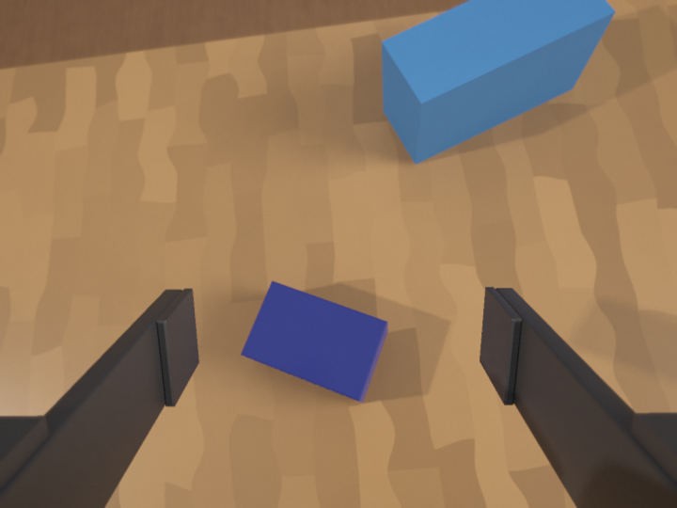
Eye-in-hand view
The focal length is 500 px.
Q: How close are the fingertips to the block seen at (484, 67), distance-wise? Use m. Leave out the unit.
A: 0.163
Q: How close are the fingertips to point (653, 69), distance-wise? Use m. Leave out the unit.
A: 0.277
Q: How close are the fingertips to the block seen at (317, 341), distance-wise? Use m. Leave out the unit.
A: 0.099
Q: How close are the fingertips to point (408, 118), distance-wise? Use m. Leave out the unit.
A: 0.159
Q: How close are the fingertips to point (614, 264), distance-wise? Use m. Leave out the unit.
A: 0.191
